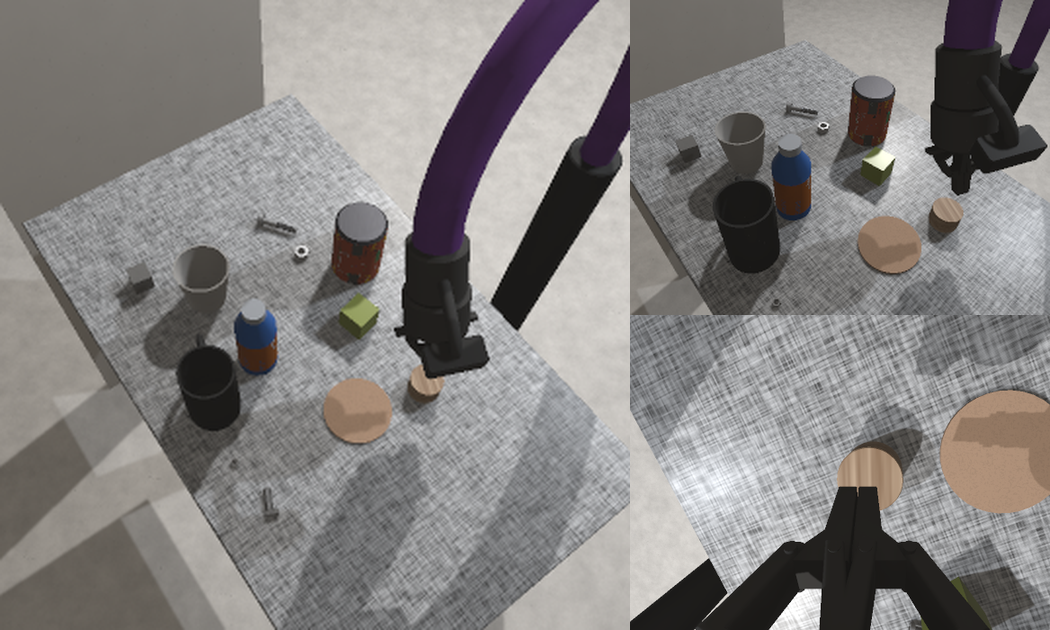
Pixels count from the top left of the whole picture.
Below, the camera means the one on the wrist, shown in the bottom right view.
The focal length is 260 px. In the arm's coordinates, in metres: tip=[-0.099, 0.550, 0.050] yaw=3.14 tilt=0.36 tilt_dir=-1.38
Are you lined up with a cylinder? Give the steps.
Cylinder: pixel (873, 471)
Going straight down, the gripper lands at: (869, 473)
Offset right in the picture ≈ 0.002 m
Offset up in the picture ≈ 0.001 m
Picture right, in the arm's axes = (cos(yaw), sin(yaw)) = (cos(3.14), sin(3.14)) = (-1.000, 0.002)
Picture up, in the arm's axes = (-sin(yaw), cos(yaw)) = (-0.002, -1.000)
Move = offset right × picture right + offset up × picture up = 0.002 × (-1.000, 0.002) + 0.001 × (-0.002, -1.000) = (-0.002, -0.001) m
New position = tip + move = (-0.099, 0.550) + (-0.002, -0.001) = (-0.101, 0.549) m
Length of the move = √((-0.002)² + (-0.001)²) = 0.002 m
Lined up (within 0.02 m)? 0.002 < 0.02, so yes
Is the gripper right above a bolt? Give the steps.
Bolt: pixel (914, 628)
Going straight down, the gripper lands at: (869, 473)
Offset right in the picture ≈ 0.034 m
Offset up in the picture ≈ -0.139 m
Picture right, in the arm's axes = (cos(yaw), sin(yaw)) = (cos(3.14), sin(3.14)) = (-1.000, 0.002)
Picture up, in the arm's axes = (-sin(yaw), cos(yaw)) = (-0.002, -1.000)
Move = offset right × picture right + offset up × picture up = 0.034 × (-1.000, 0.002) + (-0.139) × (-0.002, -1.000) = (-0.034, 0.139) m
New position = tip + move = (-0.099, 0.550) + (-0.034, 0.139) = (-0.133, 0.689) m
Length of the move = √((-0.034)² + 0.139²) = 0.143 m
Lined up (within 0.02 m)? 0.143 ≥ 0.02, so no
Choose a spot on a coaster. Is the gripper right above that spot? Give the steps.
Coaster: pixel (1005, 451)
Going straight down, the gripper lands at: (869, 473)
Offset right in the picture ≈ 0.099 m
Offset up in the picture ≈ 0.011 m
Picture right, in the arm's axes = (cos(yaw), sin(yaw)) = (cos(3.14), sin(3.14)) = (-1.000, 0.002)
Picture up, in the arm's axes = (-sin(yaw), cos(yaw)) = (-0.002, -1.000)
Move = offset right × picture right + offset up × picture up = 0.099 × (-1.000, 0.002) + 0.011 × (-0.002, -1.000) = (-0.099, -0.011) m
New position = tip + move = (-0.099, 0.550) + (-0.099, -0.011) = (-0.198, 0.539) m
Length of the move = √((-0.099)² + (-0.011)²) = 0.100 m
Lined up (within 0.02 m)? 0.100 ≥ 0.02, so no
